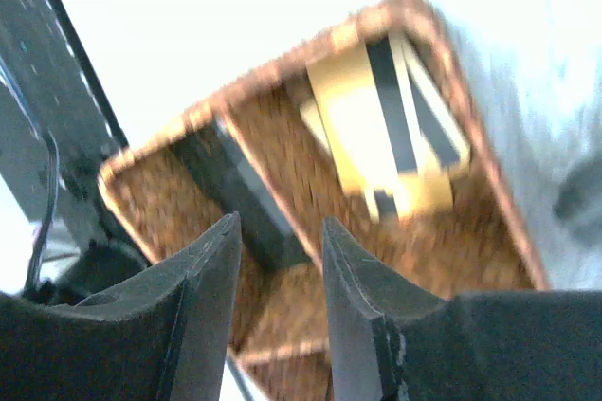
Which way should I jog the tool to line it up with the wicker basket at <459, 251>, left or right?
right
